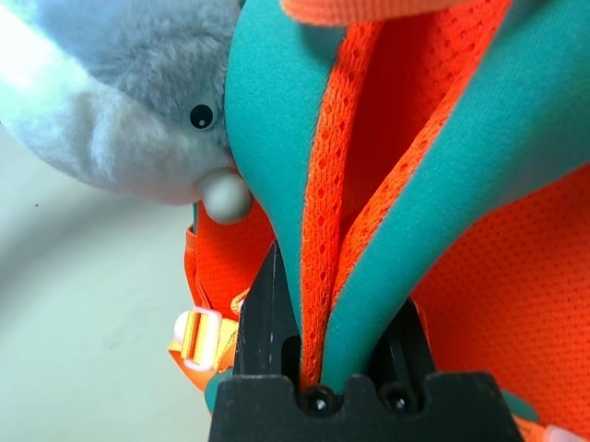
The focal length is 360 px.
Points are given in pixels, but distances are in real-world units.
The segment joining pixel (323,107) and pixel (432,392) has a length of 6 centimetres.
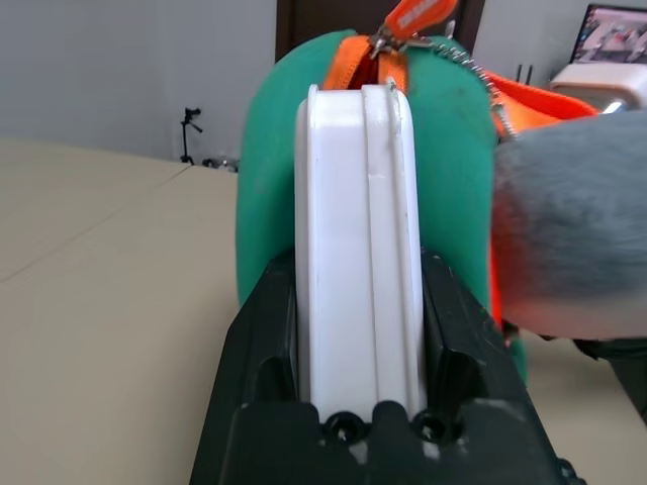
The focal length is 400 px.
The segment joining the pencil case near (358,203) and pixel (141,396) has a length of 26 centimetres.
